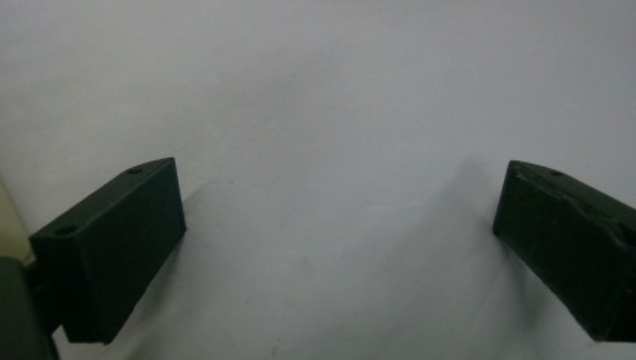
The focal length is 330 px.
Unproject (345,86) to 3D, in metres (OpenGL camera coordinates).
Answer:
(0.011, 0.035, -0.121)

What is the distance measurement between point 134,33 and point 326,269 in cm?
11.8

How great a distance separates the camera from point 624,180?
108 millimetres

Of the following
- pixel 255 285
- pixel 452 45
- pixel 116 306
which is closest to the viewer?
pixel 116 306

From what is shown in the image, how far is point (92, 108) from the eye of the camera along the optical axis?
0.368ft

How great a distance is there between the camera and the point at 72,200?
9.7 centimetres

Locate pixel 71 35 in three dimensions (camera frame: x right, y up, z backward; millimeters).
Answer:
(-96, 57, -127)

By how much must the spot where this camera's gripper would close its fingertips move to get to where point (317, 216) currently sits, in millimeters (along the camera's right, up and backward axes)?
(-10, -5, 14)

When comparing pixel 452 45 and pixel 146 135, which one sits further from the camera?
pixel 452 45

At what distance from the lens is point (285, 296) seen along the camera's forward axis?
88 mm

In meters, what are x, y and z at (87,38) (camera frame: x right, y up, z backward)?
(-0.090, 0.055, -0.126)

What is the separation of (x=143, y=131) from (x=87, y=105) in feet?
0.078

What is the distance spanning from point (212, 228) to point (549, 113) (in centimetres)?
12.6

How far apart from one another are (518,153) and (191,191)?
10.9cm

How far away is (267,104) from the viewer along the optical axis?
0.380ft

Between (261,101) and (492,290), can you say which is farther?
(261,101)

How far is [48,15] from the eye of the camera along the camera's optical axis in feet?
0.427

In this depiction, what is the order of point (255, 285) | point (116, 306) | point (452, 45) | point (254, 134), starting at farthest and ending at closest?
point (452, 45) > point (254, 134) > point (255, 285) > point (116, 306)

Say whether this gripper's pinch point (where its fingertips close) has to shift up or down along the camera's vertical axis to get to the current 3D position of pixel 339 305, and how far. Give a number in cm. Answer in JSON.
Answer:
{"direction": "down", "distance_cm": 2.7}

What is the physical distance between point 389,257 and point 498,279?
0.032 m

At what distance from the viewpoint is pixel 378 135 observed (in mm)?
112

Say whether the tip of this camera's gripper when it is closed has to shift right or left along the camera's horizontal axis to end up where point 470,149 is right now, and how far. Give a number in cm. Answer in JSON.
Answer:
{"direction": "right", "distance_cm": 4.2}

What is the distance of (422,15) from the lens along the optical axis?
0.139 m

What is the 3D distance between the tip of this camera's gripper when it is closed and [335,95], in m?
0.038

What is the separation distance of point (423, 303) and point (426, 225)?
0.023m

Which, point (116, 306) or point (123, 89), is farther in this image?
point (123, 89)

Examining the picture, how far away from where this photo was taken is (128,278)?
6.6 cm
